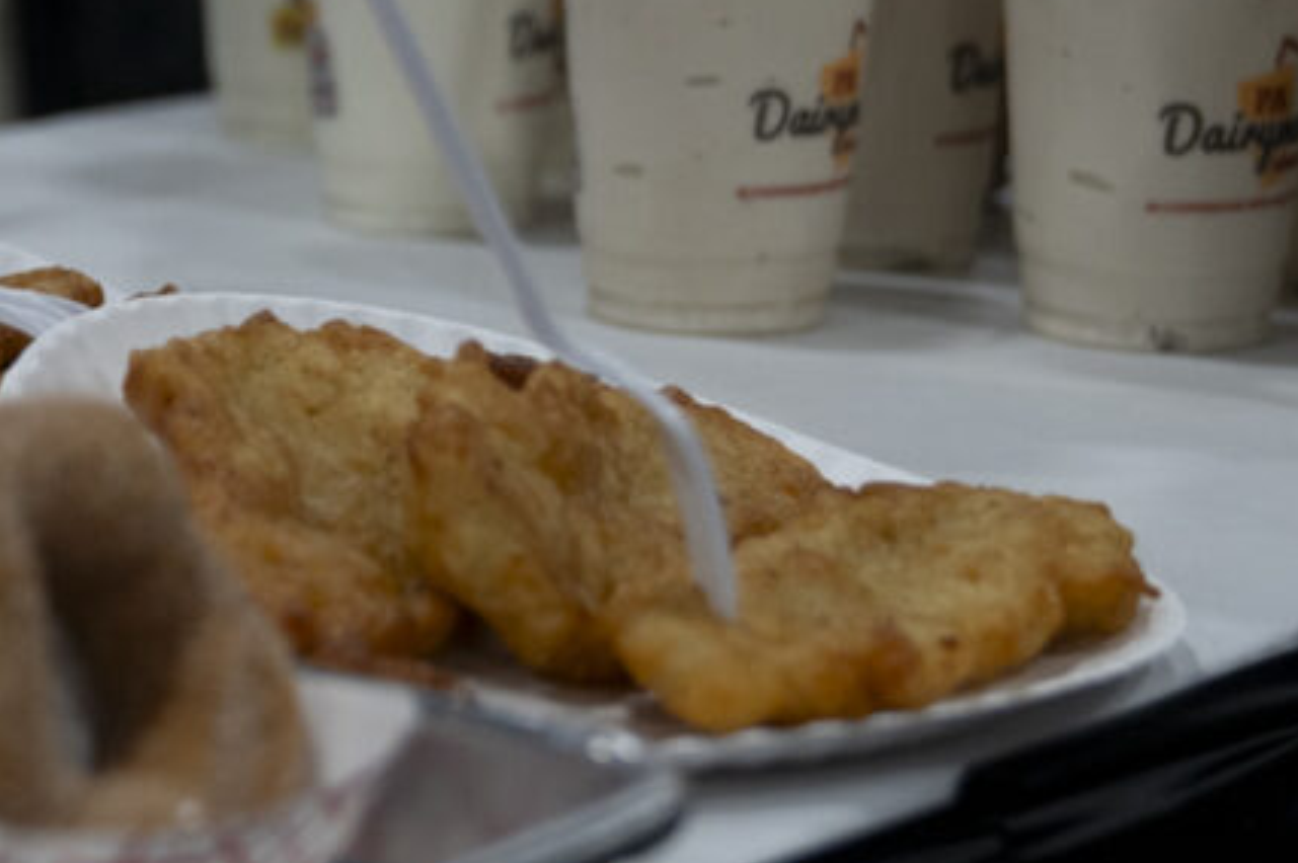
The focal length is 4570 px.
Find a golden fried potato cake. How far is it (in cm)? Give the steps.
Pixel: (876, 603)
Opposite edges: (624, 663), (1126, 548)
Size in the image = √((1126 - 624)² + (663 - 548)²) = 515 px
Real size ≈ 9.1 cm
Depth = focal length · real size / size in the image = 4570 · 9.1 / 515 = 80.8 cm
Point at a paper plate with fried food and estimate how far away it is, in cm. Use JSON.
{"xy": [594, 554], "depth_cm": 82.1}
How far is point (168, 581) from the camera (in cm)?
70.3
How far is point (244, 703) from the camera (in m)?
0.69
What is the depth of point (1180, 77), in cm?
105.4
